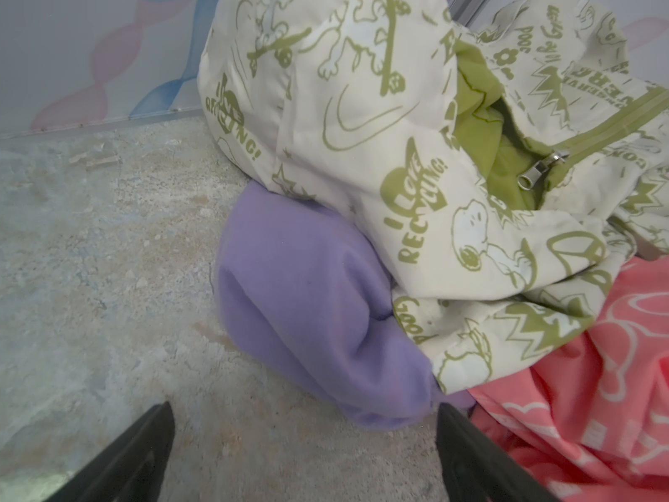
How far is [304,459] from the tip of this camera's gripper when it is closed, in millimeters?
71

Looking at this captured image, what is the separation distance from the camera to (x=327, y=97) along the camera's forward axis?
11.6 cm

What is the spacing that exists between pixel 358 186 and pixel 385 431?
0.451 feet

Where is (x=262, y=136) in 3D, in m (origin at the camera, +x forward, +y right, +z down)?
(0.158, -0.042, -0.061)

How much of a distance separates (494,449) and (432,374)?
52mm

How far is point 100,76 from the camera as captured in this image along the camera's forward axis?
7.68 inches

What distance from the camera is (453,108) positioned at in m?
0.149

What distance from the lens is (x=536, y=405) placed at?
0.477 ft

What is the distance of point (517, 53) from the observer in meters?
0.242

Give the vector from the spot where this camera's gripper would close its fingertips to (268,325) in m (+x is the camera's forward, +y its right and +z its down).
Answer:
(0.030, -0.018, -0.022)

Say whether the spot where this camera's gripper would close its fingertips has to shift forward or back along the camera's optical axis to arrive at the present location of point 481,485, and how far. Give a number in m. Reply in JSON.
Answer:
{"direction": "back", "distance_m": 0.019}

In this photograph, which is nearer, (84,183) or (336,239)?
(336,239)

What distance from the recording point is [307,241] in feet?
0.416

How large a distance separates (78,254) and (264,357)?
11.1cm

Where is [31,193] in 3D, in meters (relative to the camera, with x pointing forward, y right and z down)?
(0.135, -0.165, -0.029)

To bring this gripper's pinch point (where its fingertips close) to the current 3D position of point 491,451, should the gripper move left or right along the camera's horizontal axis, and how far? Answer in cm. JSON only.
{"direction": "right", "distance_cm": 5.0}

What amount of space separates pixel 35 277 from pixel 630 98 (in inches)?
15.76

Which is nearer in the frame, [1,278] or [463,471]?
[463,471]

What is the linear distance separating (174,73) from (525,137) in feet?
0.887

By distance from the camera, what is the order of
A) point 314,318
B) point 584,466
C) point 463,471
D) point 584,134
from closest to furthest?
1. point 463,471
2. point 314,318
3. point 584,466
4. point 584,134

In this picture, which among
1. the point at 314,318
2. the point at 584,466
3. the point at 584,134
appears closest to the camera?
the point at 314,318

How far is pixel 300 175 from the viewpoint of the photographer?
14.7cm

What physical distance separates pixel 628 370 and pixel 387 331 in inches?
3.53

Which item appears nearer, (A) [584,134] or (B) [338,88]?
(B) [338,88]

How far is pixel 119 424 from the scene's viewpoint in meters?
0.114

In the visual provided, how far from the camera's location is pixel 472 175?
161 mm

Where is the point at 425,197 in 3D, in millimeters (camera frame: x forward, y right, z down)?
(122, 36, -21)
